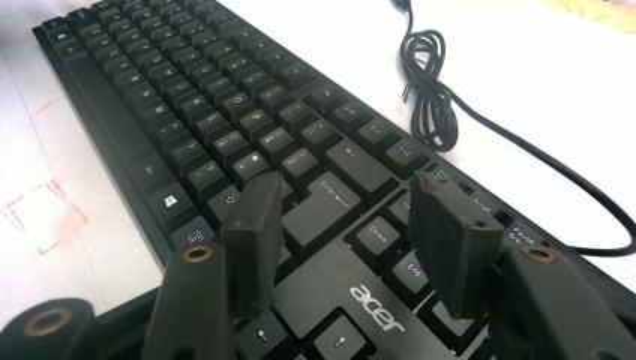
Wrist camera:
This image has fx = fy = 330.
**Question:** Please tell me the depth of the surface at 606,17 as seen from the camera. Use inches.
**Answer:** 12.0 inches

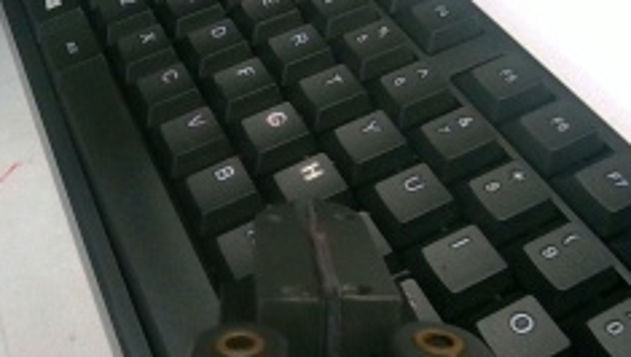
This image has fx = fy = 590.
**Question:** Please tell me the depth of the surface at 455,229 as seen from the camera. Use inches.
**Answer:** 5.2 inches

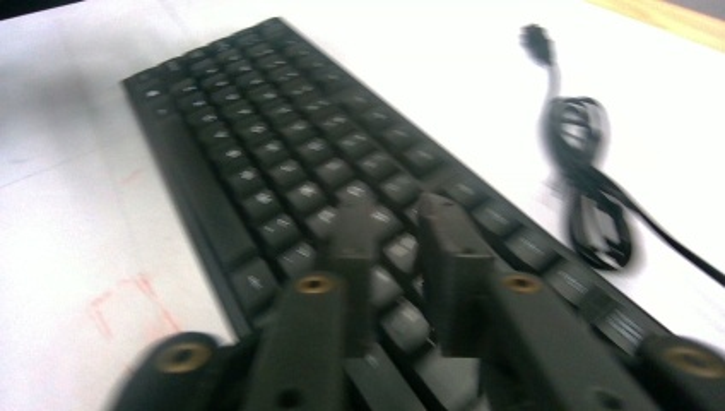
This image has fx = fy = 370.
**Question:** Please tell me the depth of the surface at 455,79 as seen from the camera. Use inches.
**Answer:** 10.3 inches

